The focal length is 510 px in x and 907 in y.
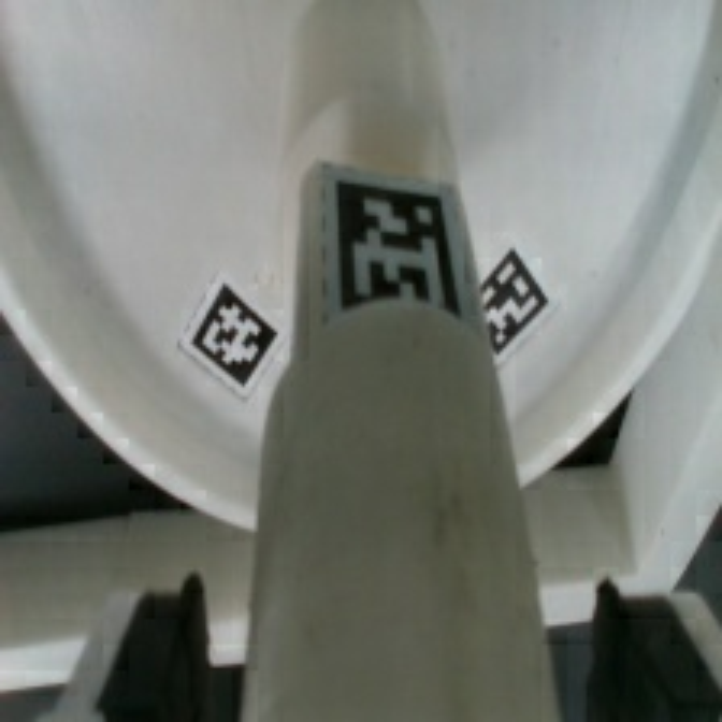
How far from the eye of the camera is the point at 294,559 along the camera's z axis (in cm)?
6.7

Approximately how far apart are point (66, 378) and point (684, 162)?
181 mm

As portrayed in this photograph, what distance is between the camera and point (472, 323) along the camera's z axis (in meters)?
0.09

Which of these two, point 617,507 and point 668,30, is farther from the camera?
point 617,507

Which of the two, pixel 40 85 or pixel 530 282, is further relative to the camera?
pixel 530 282

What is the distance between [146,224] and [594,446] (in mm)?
172

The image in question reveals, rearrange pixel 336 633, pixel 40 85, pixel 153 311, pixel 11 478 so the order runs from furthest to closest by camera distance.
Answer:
pixel 11 478 → pixel 153 311 → pixel 40 85 → pixel 336 633

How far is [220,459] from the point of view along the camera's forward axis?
0.19m

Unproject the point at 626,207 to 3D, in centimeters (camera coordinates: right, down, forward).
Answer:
(7.7, -2.5, 15.1)

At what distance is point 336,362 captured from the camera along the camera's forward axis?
7.6 cm

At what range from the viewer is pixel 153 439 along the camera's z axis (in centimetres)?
17.2

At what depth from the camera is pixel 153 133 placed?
0.441ft

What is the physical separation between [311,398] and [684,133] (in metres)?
0.12

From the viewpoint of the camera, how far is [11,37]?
0.393 feet

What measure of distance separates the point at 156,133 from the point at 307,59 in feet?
0.15

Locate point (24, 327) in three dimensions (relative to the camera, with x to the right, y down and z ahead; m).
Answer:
(-0.096, -0.004, 0.143)

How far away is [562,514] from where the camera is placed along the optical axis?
20.5cm

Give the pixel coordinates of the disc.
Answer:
[130,227]

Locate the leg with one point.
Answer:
(394, 420)
